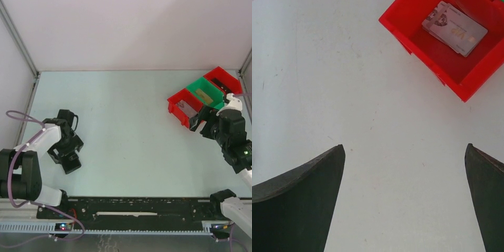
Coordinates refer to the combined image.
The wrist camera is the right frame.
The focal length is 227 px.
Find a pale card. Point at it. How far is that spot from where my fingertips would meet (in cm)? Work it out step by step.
Where the fingertips would meet: pixel (403, 152), depth: about 14.9 cm
Pale card: pixel (455, 29), depth: about 37.4 cm
Forward = object depth - fingertip depth = 37.4 - 14.9 = 22.5 cm
Right of the fingertips: about 8.3 cm
Down from the fingertips: about -17.8 cm
Total distance = sqrt(forward^2 + right^2 + down^2) = sqrt(22.5^2 + 8.3^2 + (-17.8)^2) = 29.9 cm
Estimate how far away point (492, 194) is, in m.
0.103
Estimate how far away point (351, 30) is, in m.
0.473
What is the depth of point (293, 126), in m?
0.497
